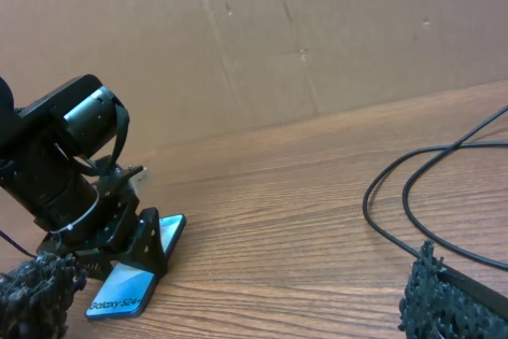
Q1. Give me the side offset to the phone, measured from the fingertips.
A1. Left: 12.9 cm.

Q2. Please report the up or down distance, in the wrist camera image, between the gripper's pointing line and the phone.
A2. Down: 23.7 cm.

